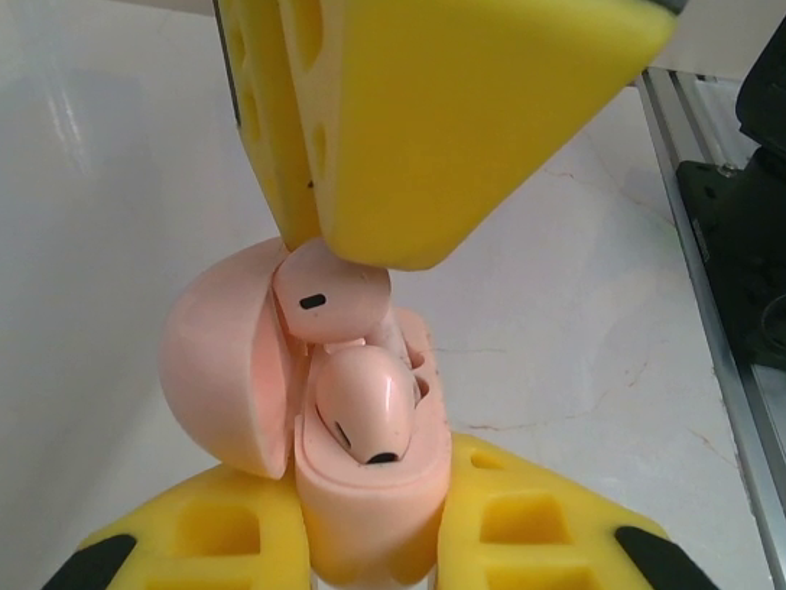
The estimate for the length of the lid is 28 millimeters.
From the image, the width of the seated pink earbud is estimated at 13 millimeters.
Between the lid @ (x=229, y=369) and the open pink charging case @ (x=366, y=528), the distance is 24 millimeters.
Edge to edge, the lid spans 18 millimeters.
